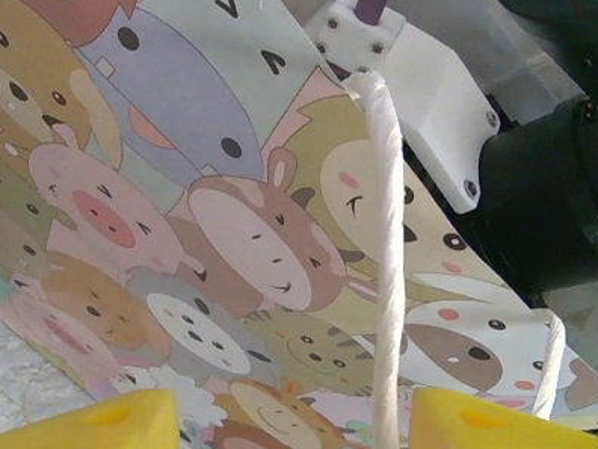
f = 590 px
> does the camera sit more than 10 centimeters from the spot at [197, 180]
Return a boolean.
true
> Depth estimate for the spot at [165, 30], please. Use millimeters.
137 millimeters
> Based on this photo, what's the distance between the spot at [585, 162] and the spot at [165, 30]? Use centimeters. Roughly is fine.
12 centimeters
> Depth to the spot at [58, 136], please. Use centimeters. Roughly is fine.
18 centimeters
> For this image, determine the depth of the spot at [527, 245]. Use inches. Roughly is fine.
7 inches
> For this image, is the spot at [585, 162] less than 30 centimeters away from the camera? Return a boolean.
true
